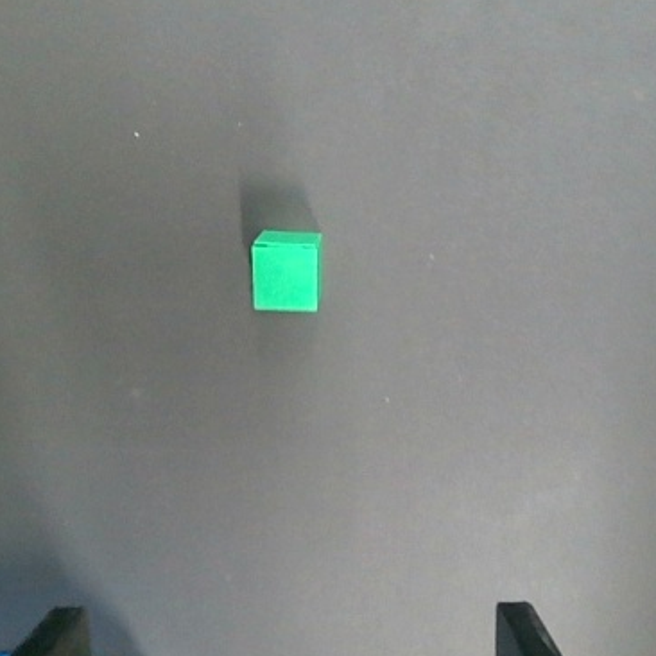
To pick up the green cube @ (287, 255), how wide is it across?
approximately 3.7 centimetres
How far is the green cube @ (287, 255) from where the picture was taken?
approximately 37.6 centimetres
